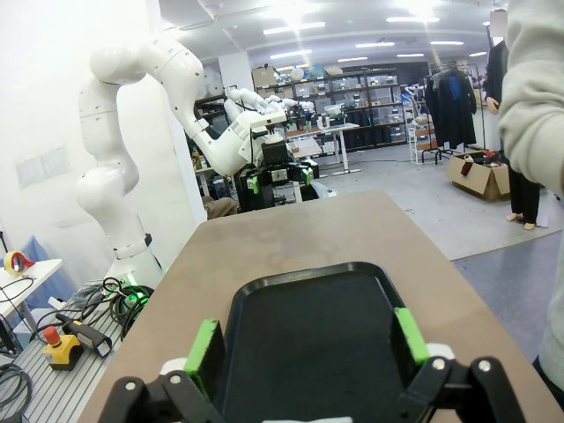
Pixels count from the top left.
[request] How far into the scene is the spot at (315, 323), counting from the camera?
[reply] about 0.443 m
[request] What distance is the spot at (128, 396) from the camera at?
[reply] about 0.091 m
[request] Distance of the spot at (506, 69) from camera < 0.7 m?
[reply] nope
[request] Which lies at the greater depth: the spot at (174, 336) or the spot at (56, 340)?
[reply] the spot at (56, 340)
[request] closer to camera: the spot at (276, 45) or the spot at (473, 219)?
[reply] the spot at (473, 219)
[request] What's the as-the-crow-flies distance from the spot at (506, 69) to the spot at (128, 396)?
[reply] about 2.655 m
